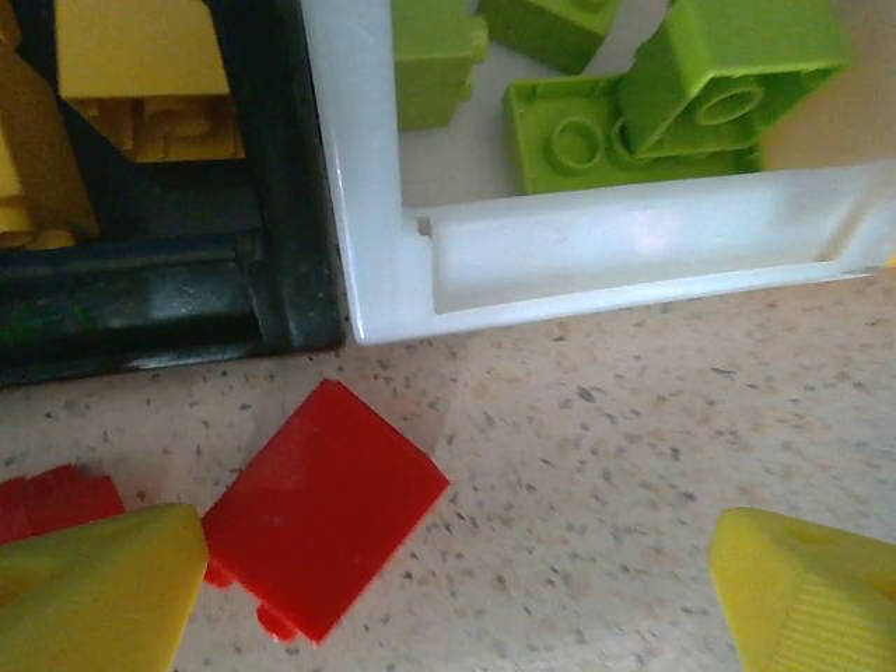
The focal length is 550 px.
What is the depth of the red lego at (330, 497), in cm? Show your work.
Actual size ≈ 3.9 cm
Endpoints: (251, 593), (391, 425)
Apparent size = √((391 − 251)² + (593 − 425)²) = 219 px
Distance = focal length × actual size / apparent size = 550 × 3.9 / 219 = 9.8 cm
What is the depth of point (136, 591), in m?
0.08
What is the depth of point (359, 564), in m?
0.10
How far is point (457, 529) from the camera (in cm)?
13.4
